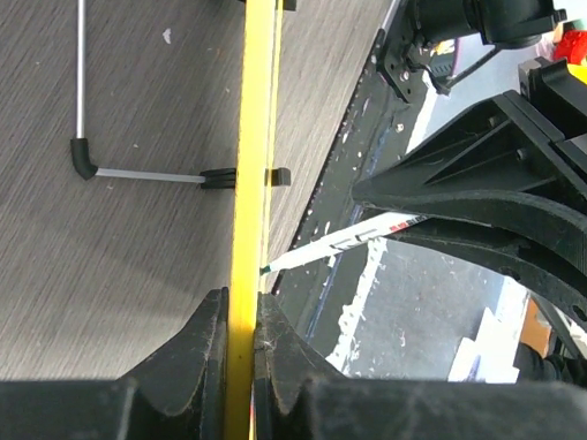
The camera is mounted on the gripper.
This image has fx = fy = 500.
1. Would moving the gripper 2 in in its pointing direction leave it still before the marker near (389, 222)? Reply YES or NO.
YES
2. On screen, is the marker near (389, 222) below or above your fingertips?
In the photo, the marker near (389, 222) is above the fingertips.
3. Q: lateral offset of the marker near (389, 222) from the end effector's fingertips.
For the marker near (389, 222): 72 mm right.
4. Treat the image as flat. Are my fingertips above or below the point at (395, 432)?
In the image, the fingertips are above the point at (395, 432).
